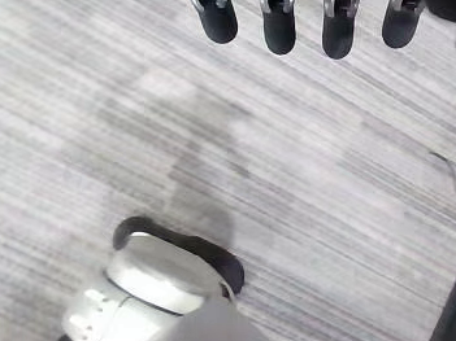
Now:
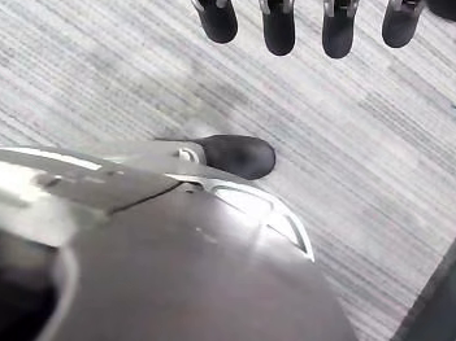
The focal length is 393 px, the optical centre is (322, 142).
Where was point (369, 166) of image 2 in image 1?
[355, 224]
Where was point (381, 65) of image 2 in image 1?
[353, 122]
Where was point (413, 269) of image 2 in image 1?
[415, 325]
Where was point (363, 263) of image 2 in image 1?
[361, 326]
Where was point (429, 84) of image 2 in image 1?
[405, 134]
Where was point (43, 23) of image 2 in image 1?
[8, 128]
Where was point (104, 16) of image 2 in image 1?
[69, 112]
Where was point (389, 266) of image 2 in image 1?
[388, 325]
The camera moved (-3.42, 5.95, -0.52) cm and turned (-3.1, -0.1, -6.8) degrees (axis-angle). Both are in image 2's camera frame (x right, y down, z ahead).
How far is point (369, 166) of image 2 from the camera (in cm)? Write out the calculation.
In image 1: (355, 224)
Lens distortion: small
Without the rotation = (355, 224) rotated by (3.1, 0.1, 6.8) degrees = (347, 205)
Parallax in y = 205 − 166 = 39 px
Pixels from centre = 205 − 142 = 63 px
Depth = (focal length × move down − pixels from centre × move ahead) ÷ parallax = (393 × 5.95 − 63 × (-0.52)) ÷ 39 = (2338.35 − (-32.76)) ÷ 39 = 2371.11 ÷ 39 = 60.8 cm
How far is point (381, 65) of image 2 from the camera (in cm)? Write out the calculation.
In image 1: (353, 122)
Lens distortion: small
Without the rotation = (353, 122) rotated by (3.1, 0.1, 6.8) degrees = (357, 105)
Parallax in y = 105 − 65 = 40 px
Pixels from centre = 105 − 142 = -37 px
Depth = (focal length × move down − pixels from centre × move ahead) ÷ parallax = (393 × 5.95 − (-37) × (-0.52)) ÷ 40 = (2338.35 − 19.24) ÷ 40 = 2319.11 ÷ 40 = 58.0 cm
